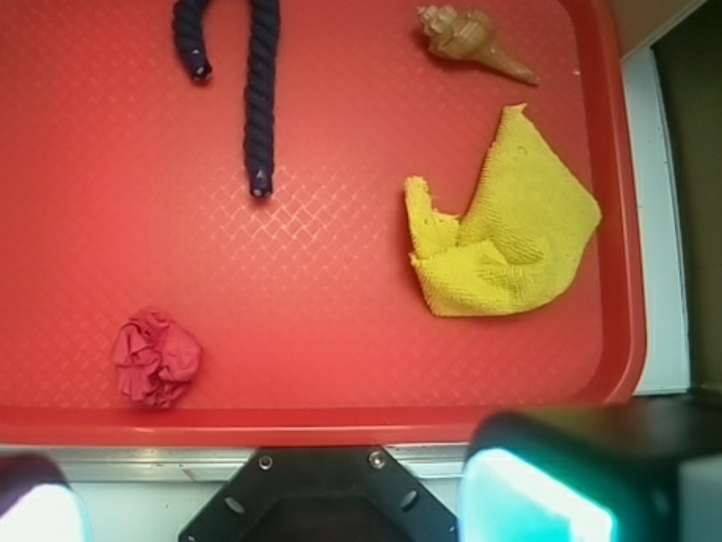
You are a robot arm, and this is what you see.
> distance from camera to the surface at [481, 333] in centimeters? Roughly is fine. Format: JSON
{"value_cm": 30}
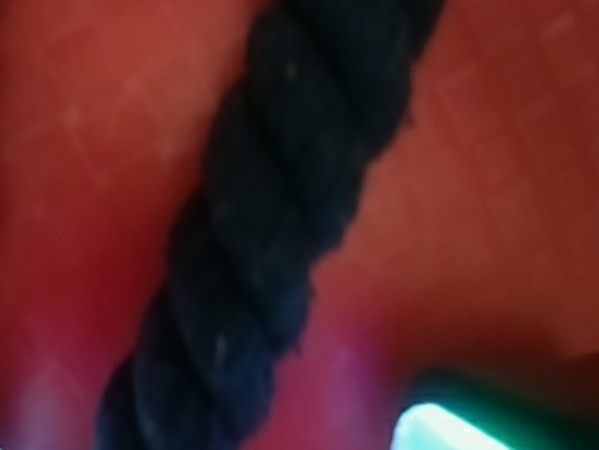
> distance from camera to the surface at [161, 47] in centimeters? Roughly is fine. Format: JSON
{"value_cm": 7}
